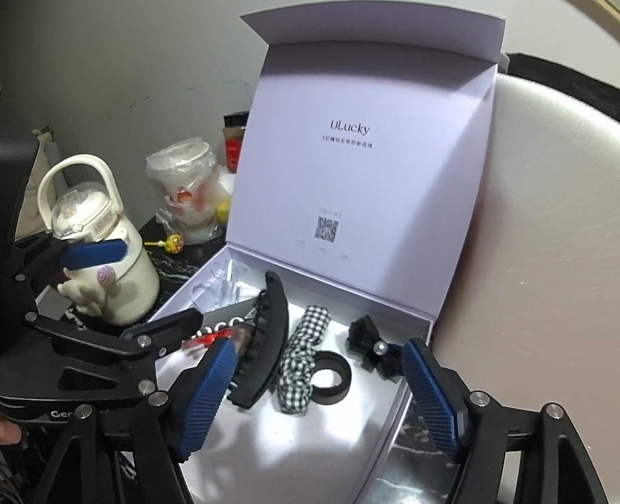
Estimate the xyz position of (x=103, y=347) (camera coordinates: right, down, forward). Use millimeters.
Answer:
(-89, 39, 93)

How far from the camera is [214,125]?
0.50 meters

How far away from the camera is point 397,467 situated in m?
0.17

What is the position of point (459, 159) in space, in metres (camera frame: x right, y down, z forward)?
(0.112, -0.072, 0.185)

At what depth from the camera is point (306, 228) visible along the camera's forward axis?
0.25 meters

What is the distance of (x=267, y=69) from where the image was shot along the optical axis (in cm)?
24.8

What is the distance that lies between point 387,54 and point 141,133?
628 millimetres

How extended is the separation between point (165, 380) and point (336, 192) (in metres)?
0.24

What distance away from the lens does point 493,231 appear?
15.6 centimetres

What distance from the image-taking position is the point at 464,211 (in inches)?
7.47

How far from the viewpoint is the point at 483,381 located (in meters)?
0.15

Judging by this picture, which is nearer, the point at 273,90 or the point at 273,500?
the point at 273,500

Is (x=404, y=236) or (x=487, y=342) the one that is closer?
(x=487, y=342)

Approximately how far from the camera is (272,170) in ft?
0.85

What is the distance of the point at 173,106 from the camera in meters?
0.50

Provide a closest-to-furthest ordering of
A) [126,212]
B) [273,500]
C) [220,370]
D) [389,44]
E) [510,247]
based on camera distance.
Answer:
[220,370] < [510,247] < [273,500] < [389,44] < [126,212]

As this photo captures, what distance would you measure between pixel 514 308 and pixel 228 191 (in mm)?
373

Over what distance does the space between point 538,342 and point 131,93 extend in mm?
806

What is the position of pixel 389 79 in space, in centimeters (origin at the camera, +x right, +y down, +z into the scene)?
(6.4, -14.5, 19.8)

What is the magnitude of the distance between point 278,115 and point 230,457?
31.0cm

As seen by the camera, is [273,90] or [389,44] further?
[273,90]

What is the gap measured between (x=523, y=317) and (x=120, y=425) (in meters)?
0.19

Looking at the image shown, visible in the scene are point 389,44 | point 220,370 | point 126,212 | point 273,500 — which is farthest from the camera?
point 126,212
